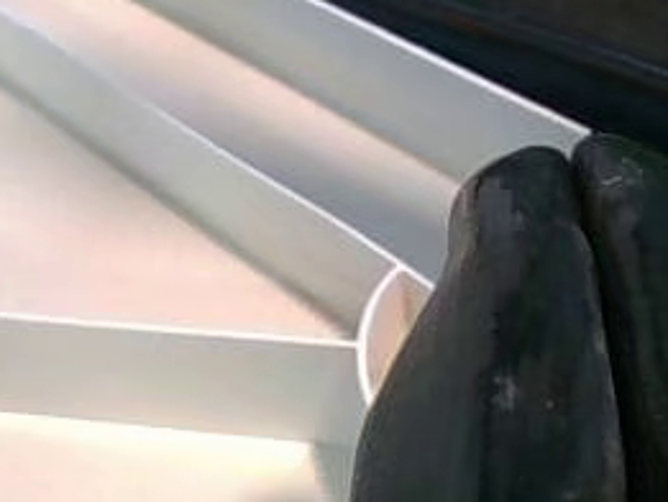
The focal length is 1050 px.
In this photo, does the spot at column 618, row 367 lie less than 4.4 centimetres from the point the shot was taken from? no
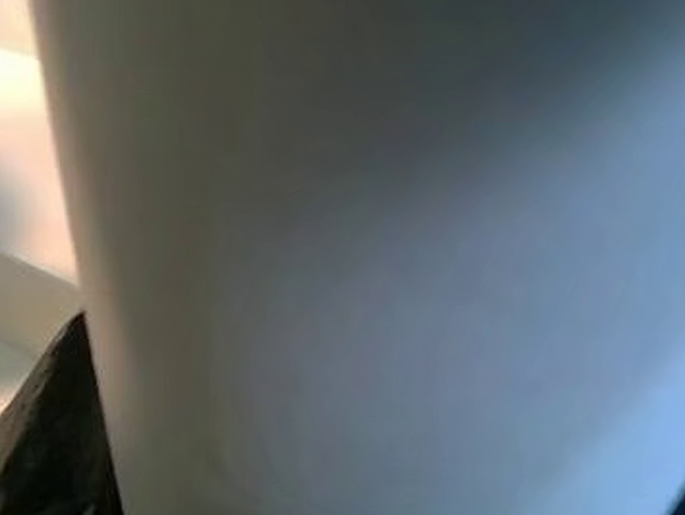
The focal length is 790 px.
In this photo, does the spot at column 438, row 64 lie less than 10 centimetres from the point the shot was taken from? yes
